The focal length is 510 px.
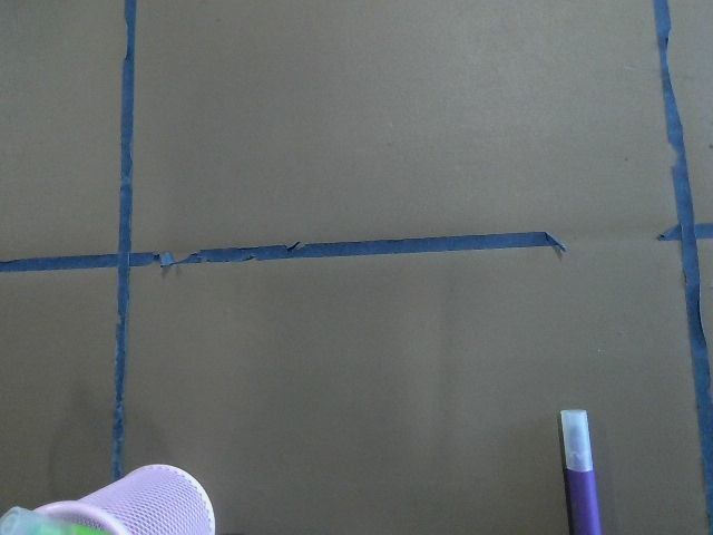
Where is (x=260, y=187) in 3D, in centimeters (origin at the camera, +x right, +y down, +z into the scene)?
(-7.2, -5.8, 38.2)

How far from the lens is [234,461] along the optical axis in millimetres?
359

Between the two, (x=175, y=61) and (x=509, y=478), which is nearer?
(x=509, y=478)

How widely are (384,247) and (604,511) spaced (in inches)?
8.68

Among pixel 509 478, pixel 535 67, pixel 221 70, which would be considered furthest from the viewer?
pixel 221 70

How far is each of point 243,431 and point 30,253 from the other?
21.8cm

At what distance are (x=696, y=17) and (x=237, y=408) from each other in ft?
1.389

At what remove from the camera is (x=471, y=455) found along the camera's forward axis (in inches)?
13.40

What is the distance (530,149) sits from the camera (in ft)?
1.184

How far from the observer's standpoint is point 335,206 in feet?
1.225

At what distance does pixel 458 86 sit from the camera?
1.225ft

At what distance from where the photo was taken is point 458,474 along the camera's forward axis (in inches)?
13.38

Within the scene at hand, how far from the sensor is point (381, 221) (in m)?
0.368

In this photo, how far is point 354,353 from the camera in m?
0.358

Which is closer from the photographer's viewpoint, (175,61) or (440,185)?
(440,185)

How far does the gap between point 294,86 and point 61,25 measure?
20.8 centimetres

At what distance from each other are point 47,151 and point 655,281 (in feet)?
1.508

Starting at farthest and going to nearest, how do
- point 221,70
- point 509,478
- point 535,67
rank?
point 221,70, point 535,67, point 509,478

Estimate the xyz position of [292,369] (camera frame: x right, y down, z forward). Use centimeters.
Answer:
(-4.6, 7.3, 36.2)

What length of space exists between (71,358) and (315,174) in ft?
0.746

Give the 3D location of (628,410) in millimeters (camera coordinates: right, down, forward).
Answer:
(175, 93, 332)

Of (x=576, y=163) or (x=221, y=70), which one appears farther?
(x=221, y=70)

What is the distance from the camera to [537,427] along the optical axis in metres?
0.337
